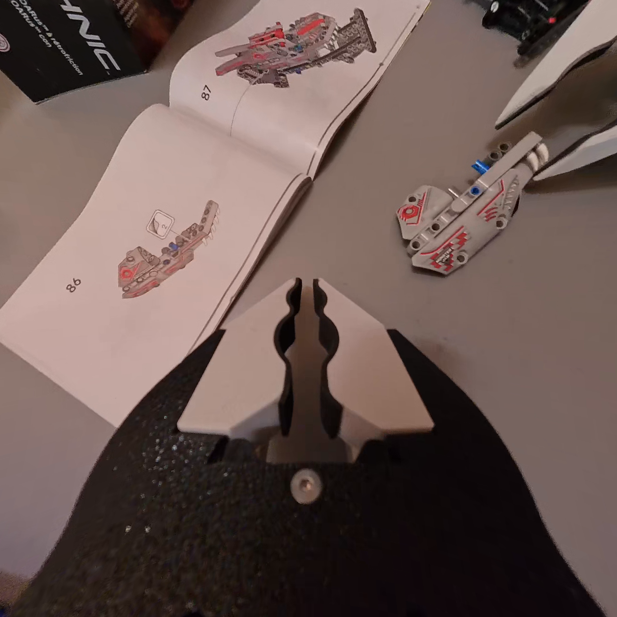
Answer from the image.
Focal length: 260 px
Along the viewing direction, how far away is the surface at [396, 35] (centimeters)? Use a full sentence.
The depth of the surface at [396, 35] is 20.6 cm.
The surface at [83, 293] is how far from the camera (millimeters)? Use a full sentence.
The surface at [83, 293] is at a depth of 167 mm.
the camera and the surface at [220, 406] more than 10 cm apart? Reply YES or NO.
NO
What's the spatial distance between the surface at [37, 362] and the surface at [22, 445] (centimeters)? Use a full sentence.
The surface at [37, 362] and the surface at [22, 445] sit about 4.8 cm from each other.
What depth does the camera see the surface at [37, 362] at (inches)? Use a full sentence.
The surface at [37, 362] has a depth from the camera of 6.3 in.
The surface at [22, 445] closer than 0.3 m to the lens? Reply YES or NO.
YES
